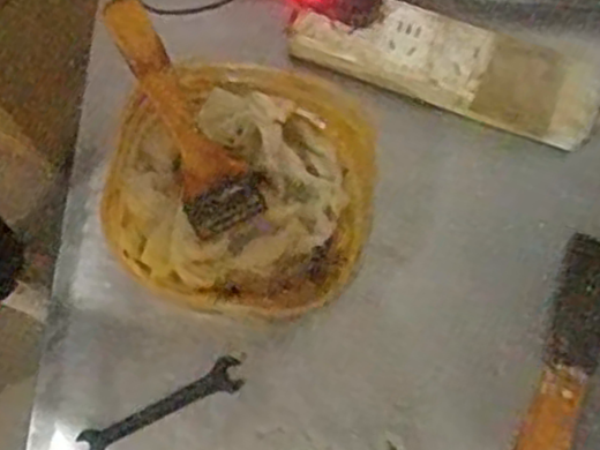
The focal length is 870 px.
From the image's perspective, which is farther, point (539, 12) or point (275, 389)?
point (539, 12)

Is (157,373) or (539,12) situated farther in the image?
(539,12)

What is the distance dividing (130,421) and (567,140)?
0.329 meters

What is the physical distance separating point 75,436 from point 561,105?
0.371 meters

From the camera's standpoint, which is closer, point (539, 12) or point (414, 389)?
point (414, 389)

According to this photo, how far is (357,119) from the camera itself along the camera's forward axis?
568mm

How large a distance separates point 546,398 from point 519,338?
0.040 metres

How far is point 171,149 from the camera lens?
515 mm

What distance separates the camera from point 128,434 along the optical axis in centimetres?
54.6

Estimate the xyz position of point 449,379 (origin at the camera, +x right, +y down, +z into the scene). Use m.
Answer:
(0.095, 0.098, 0.563)

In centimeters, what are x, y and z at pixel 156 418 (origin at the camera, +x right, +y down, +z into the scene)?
(-9.1, 12.3, 55.0)

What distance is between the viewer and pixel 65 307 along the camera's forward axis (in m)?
0.572

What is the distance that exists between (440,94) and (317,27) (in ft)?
0.292

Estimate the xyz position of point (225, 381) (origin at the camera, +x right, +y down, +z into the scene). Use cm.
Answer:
(-4.7, 9.9, 55.3)

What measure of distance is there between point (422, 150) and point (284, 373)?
16.9cm

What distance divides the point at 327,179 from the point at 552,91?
0.489ft

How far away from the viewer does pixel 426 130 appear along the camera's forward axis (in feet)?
1.879

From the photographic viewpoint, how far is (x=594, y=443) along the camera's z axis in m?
0.547

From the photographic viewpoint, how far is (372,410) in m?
0.555

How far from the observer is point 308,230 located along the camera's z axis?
544mm

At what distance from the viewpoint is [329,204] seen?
554 millimetres
